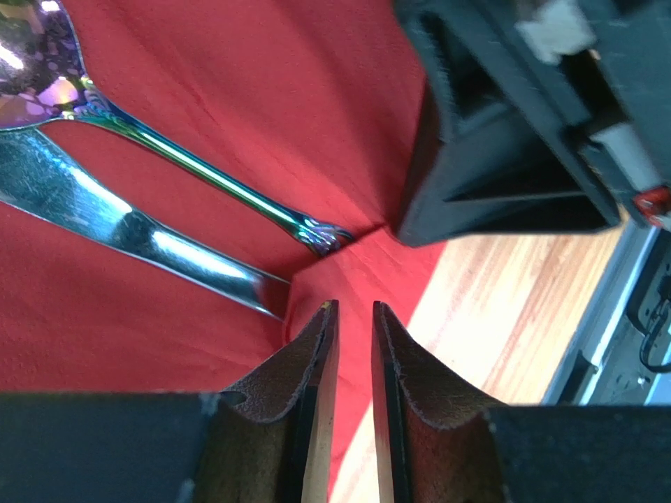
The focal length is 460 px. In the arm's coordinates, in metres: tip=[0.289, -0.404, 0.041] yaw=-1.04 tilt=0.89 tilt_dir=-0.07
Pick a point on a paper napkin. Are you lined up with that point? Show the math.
Paper napkin: at (250, 95)
Going straight down, the gripper lands at: (314, 295)
Offset right in the picture ~ -0.024 m
Offset up in the picture ~ 0.070 m
Picture right, in the arm's axes = (cos(yaw), sin(yaw)) = (cos(-1.04), sin(-1.04)) = (0.506, -0.862)
Picture up, in the arm's axes = (-sin(yaw), cos(yaw)) = (0.862, 0.506)
Move = offset right * picture right + offset up * picture up = -0.024 * (0.506, -0.862) + 0.070 * (0.862, 0.506) = (0.048, 0.056) m
Target = tip + move = (0.289, -0.404) + (0.048, 0.056) = (0.337, -0.348) m
Length of the move = sqrt(0.048**2 + 0.056**2) = 0.074 m
Lined up (within 0.02 m)? 0.074 >= 0.02, so no
